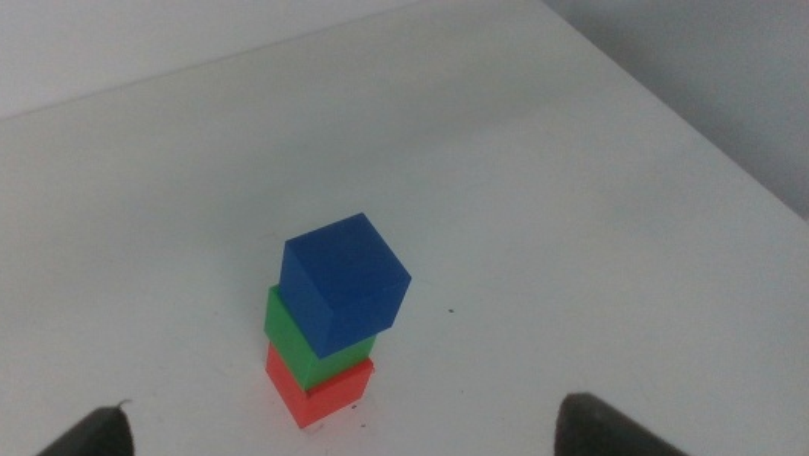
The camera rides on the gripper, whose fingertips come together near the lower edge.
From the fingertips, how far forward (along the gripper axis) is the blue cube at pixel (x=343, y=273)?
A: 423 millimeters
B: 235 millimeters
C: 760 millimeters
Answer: B: 235 millimeters
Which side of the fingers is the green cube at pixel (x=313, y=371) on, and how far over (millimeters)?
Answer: Left: 9 millimeters
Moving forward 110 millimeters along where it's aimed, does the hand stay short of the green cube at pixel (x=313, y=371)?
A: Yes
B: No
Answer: A: Yes
